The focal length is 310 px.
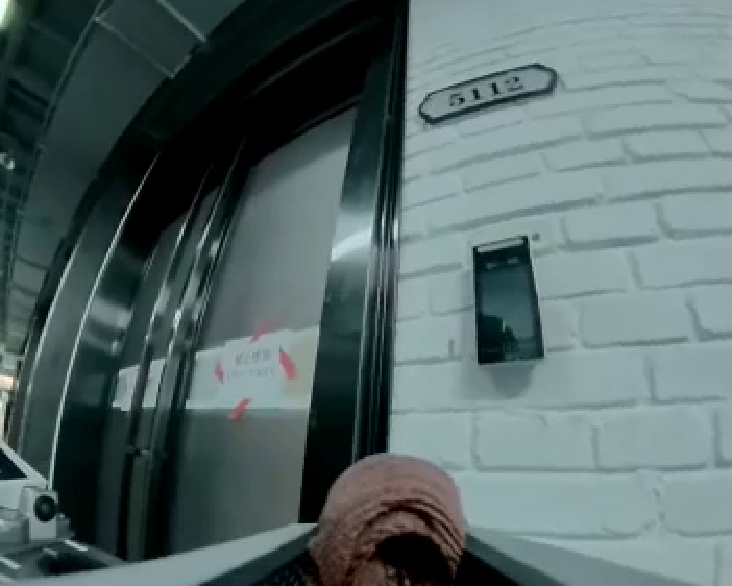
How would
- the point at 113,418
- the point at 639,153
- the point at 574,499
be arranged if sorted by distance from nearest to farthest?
1. the point at 574,499
2. the point at 639,153
3. the point at 113,418

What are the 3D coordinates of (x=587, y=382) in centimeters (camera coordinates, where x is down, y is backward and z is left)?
(8.3, -27.0, -22.7)

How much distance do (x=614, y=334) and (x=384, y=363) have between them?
0.270 metres

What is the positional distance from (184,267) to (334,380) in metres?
1.150

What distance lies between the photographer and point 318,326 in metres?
0.757

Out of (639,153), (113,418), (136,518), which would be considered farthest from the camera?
(113,418)

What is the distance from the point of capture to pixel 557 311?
322 millimetres

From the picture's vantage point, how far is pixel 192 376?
3.282 ft

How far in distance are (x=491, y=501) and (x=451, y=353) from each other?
6.93 inches

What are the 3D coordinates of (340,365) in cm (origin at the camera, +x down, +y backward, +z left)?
(9.1, -39.0, 3.2)

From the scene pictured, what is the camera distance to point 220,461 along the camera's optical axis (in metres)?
0.746

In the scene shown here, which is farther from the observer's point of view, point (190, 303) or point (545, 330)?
point (190, 303)

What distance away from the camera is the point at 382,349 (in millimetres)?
398

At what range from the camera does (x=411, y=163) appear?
1.869 feet

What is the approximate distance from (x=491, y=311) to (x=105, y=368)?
6.717ft

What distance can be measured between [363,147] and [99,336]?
1893 mm

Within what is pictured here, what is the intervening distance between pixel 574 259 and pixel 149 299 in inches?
73.77

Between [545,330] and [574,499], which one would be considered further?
[545,330]

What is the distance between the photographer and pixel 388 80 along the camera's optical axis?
0.705 m

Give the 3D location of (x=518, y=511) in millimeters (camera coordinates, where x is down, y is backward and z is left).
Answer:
(213, -242, -152)

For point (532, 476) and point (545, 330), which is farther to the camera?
point (545, 330)

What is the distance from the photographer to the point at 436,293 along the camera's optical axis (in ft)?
1.367

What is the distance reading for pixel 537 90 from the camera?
0.499m
